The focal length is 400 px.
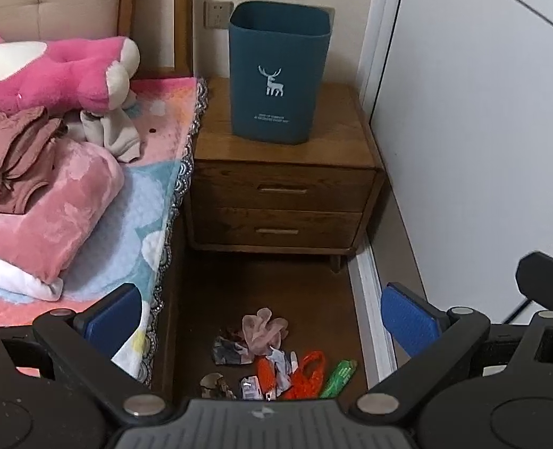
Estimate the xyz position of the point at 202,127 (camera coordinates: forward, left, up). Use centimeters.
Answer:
(90.7, 17.6, 22.8)

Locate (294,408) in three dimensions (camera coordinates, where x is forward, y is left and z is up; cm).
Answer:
(6.1, -0.3, -3.1)

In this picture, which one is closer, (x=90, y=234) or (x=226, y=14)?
(x=90, y=234)

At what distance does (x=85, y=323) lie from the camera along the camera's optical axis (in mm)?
97

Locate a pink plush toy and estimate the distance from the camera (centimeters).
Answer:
(21, 67), 64.3 centimeters

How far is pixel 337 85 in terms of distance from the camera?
43.02 inches

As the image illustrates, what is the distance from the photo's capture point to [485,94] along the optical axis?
1.878ft

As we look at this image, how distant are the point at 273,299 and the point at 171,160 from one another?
21.94 inches

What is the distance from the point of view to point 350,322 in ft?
3.778

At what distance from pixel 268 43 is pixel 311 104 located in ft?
0.635

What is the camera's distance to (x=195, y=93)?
0.956m

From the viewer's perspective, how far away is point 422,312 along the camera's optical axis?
0.112 metres

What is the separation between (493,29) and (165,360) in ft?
2.867

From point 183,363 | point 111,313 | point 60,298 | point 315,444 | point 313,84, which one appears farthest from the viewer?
point 183,363

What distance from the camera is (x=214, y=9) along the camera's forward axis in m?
0.920

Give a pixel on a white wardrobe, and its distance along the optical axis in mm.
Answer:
(531, 105), 456 mm

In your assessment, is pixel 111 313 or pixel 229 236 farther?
pixel 229 236

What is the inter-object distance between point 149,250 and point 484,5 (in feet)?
2.405

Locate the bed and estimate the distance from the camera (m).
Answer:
[139, 221], 0.702 m

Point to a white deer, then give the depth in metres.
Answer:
[278,72], 0.745 metres

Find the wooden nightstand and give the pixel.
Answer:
(288, 190)

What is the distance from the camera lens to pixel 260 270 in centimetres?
124.1
